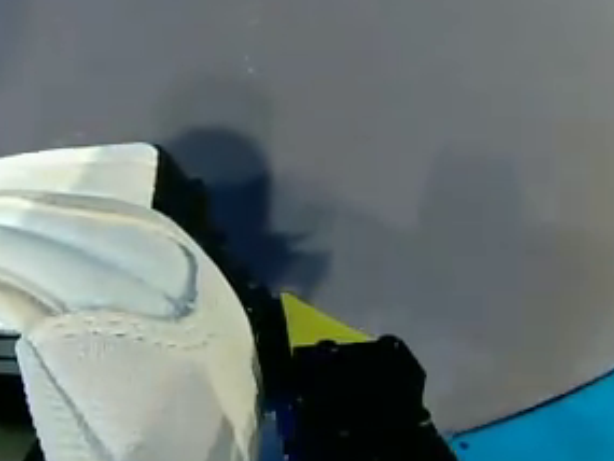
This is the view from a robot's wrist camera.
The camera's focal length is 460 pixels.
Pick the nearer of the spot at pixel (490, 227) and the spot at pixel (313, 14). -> The spot at pixel (313, 14).
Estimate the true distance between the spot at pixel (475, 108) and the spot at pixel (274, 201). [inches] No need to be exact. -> About 6 in.
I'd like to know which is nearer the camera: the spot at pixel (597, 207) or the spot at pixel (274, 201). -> The spot at pixel (274, 201).
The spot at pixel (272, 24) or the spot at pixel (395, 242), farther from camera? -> The spot at pixel (395, 242).
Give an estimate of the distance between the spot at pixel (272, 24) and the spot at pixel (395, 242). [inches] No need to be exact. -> About 6 in.
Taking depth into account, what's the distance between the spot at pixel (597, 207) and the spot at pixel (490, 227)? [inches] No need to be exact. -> About 5 in.
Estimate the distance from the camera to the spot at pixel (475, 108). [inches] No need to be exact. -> About 11 in.
